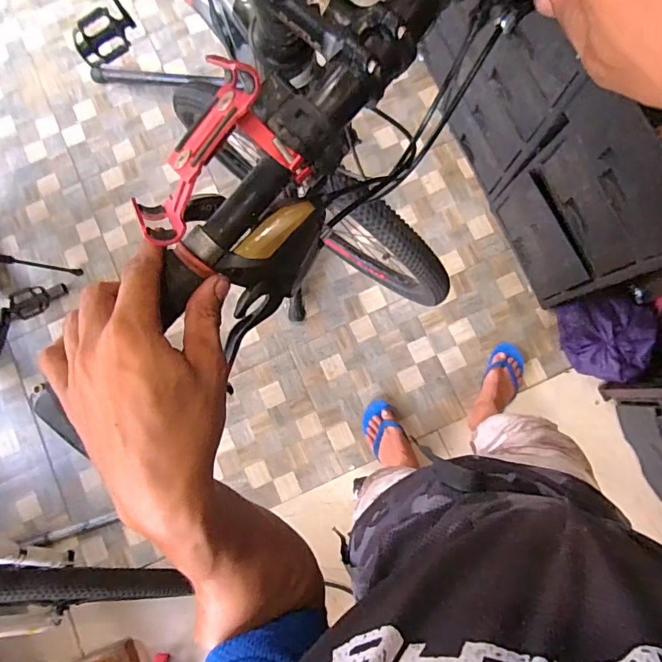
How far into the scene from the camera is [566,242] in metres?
1.162

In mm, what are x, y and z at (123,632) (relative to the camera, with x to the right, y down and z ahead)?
(-614, 894, 1369)

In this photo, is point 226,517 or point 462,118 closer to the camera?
point 226,517

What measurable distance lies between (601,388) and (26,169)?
1.923 meters

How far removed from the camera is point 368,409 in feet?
4.444

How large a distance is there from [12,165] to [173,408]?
174.4 centimetres

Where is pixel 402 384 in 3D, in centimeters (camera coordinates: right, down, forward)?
(21.6, 15.9, 138.8)

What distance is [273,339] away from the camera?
1.402 meters

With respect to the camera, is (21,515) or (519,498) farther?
(21,515)

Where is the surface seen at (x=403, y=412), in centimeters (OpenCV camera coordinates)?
(21.7, 24.3, 137.2)

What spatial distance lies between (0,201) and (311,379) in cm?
113.8

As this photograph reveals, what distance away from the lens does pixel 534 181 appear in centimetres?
117.8

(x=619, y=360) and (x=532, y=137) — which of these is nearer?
(x=532, y=137)

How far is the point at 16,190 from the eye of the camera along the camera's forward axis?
4.882 feet

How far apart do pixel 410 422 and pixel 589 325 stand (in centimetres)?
55.6

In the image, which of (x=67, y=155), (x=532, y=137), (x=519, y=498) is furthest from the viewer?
(x=67, y=155)

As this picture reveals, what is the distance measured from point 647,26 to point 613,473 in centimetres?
141.7

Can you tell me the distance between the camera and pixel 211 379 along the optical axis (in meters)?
0.256

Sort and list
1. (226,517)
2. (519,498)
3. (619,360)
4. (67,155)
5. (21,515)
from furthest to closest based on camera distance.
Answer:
1. (67,155)
2. (21,515)
3. (619,360)
4. (519,498)
5. (226,517)

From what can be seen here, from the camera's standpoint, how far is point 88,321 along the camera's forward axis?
258 millimetres

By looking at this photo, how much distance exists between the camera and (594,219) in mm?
1040

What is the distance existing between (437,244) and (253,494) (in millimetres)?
943

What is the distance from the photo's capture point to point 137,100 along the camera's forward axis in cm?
151.6
